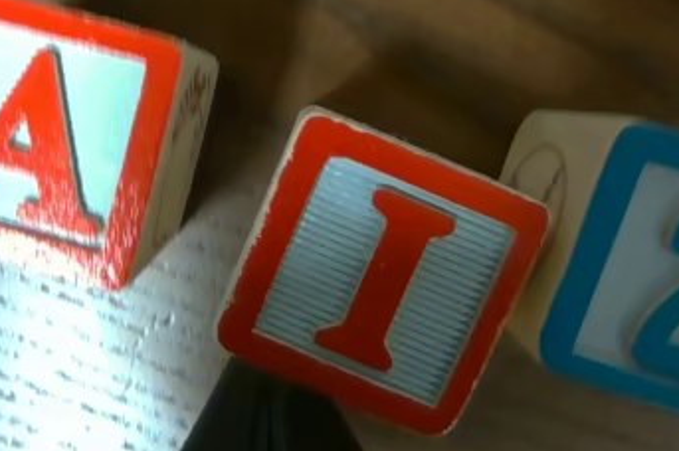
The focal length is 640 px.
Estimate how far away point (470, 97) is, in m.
0.099
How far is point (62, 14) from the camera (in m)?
0.072
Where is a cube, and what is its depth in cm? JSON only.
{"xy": [62, 93], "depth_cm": 7.2}
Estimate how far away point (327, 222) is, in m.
0.071
